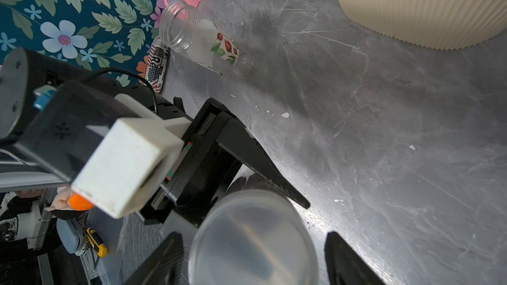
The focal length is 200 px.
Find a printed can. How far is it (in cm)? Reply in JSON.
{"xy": [157, 64], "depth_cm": 52.7}
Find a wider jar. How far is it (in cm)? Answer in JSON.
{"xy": [182, 31], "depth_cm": 27.7}
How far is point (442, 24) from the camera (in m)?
0.196
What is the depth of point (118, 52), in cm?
60.3
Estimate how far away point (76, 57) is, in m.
0.537
